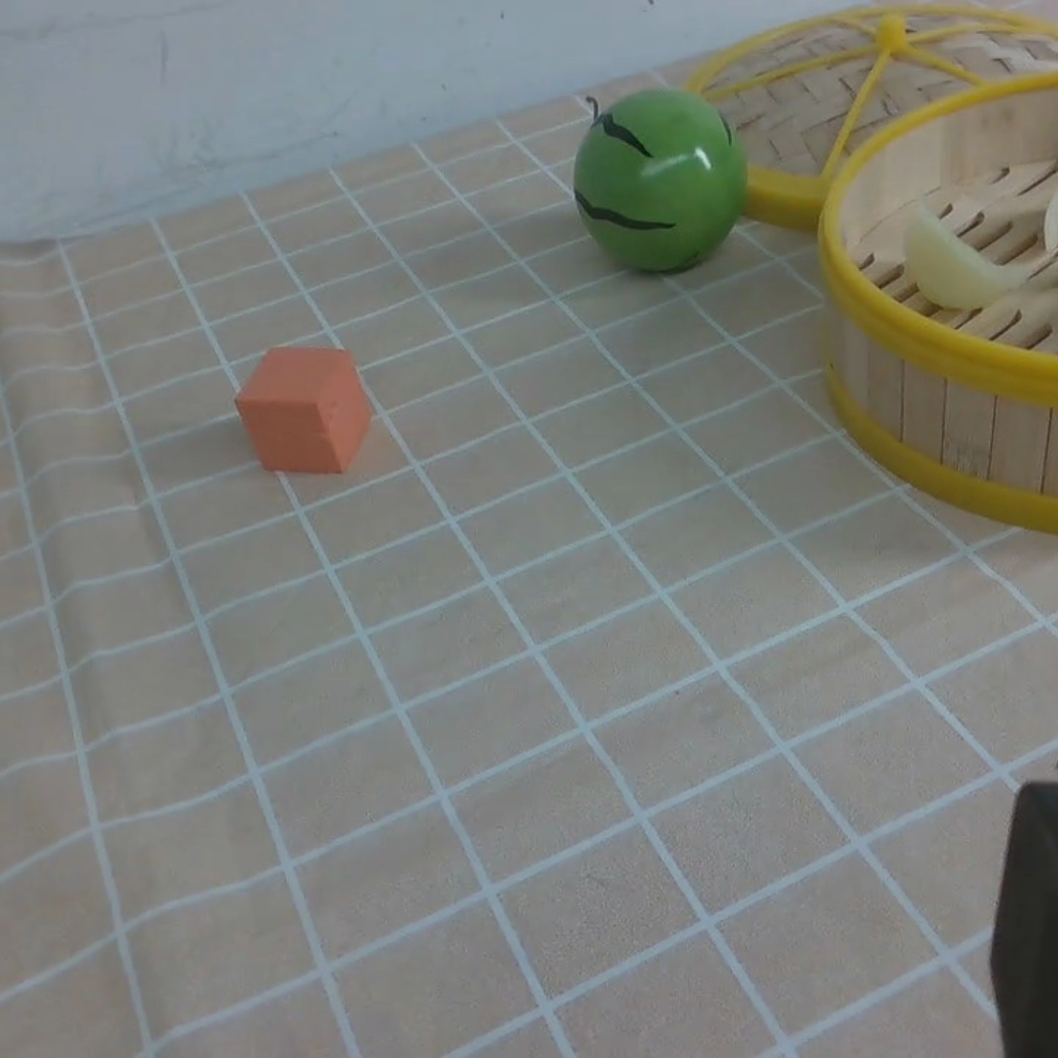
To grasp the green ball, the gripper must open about eight centimetres.
